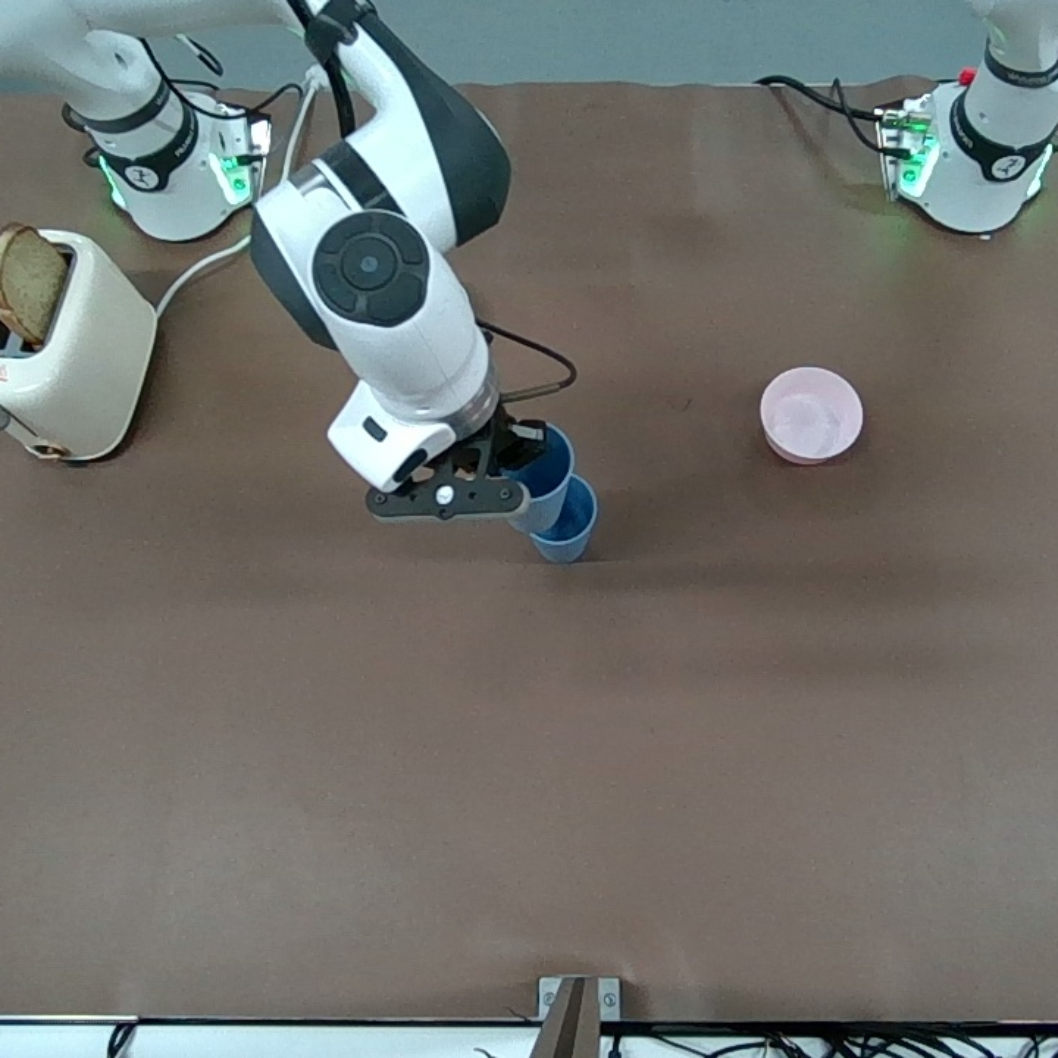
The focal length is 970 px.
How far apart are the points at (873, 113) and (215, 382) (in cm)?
95.4
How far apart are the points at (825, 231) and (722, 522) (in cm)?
44.4
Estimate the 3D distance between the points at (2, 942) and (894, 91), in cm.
151.2
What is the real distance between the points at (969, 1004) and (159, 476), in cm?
106.6
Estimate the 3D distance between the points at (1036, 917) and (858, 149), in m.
0.982
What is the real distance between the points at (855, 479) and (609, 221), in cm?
47.3
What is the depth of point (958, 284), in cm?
125.5
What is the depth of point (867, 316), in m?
1.237
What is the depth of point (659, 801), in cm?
103.2
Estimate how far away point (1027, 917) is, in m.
0.983
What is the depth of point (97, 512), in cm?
116.9
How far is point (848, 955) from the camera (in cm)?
97.4
